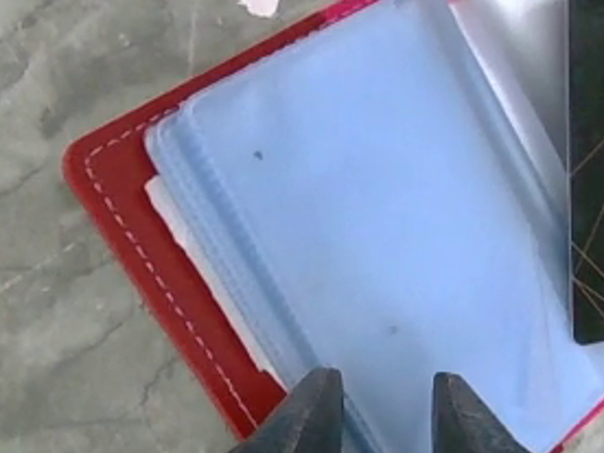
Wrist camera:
<question>What's the z-distance of point [600, 106] from the camera? I need it in mm. Reply in plain English.</question>
<answer>Somewhere near 160 millimeters.</answer>
<question>How much distance lies between point [600, 106] and point [559, 412], point to point? I need it in mm. Reply in plain English.</question>
<answer>They're about 63 millimeters apart.</answer>
<question>depth of point [29, 235]
I need it in mm. Reply in plain English.</question>
<answer>Looks like 146 millimeters.</answer>
<question>Give the depth of point [430, 279] relative to the camera. I need it in mm. Reply in plain English.</question>
<answer>I'd estimate 160 millimeters.</answer>
<question>does point [141, 324] sit further than 70 millimeters away from the lens
Answer yes or no.</question>
<answer>Yes</answer>
<question>How far is point [246, 195] from me, looking through this camera? I need it in mm. Reply in plain English.</question>
<answer>Approximately 149 millimeters.</answer>
<question>Tell me how far into the scene point [559, 412] sits, measured from the camera. I need it in mm. Reply in plain English.</question>
<answer>About 172 millimeters.</answer>
<question>For this image, determine the depth of point [252, 138]. I need it in mm. Reply in plain English.</question>
<answer>Roughly 150 millimeters from the viewpoint.</answer>
